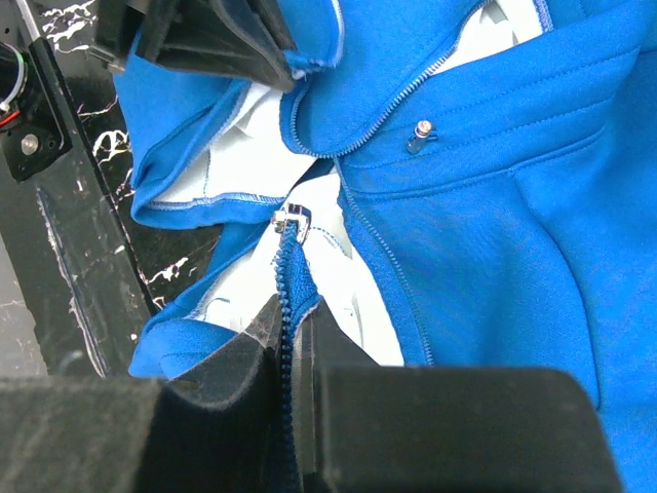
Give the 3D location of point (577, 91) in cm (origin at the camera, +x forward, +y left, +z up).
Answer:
(24.7, -13.7, 8.5)

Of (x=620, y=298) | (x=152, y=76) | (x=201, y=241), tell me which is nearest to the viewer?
(x=620, y=298)

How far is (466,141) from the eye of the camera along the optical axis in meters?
0.27

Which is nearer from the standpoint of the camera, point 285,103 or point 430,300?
point 430,300

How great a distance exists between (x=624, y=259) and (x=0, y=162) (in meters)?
0.52

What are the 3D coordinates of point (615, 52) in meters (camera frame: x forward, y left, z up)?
(0.237, -0.152, 0.102)

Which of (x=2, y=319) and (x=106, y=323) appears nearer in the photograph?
(x=106, y=323)

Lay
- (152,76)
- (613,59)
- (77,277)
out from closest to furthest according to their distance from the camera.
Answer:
(613,59) → (152,76) → (77,277)

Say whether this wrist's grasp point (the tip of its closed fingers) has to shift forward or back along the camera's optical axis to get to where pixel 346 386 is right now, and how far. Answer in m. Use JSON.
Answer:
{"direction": "back", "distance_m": 0.116}

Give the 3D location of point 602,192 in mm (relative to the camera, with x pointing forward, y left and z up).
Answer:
(250, -152, 30)

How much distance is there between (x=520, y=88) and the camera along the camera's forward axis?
256 millimetres

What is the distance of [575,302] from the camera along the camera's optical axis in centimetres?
22.2

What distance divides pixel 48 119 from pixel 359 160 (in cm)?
31.7

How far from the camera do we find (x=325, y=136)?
285 millimetres

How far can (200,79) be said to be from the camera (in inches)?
11.63

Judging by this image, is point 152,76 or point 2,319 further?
point 2,319

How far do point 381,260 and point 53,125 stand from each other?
0.35 meters

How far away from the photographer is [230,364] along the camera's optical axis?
3.35 inches

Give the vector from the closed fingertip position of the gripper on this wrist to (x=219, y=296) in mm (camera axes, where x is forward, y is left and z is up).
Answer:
(165, 67, -16)

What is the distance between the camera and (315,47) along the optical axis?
0.901 feet

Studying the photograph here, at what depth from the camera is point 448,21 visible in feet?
0.86

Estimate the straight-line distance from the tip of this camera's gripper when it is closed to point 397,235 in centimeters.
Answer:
13.8

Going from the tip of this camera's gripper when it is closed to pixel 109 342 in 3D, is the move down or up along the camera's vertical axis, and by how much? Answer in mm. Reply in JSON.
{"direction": "down", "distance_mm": 64}

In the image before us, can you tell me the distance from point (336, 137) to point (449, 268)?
107mm

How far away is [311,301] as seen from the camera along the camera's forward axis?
0.13m

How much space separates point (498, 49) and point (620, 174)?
0.10 meters

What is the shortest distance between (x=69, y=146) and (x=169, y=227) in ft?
0.50
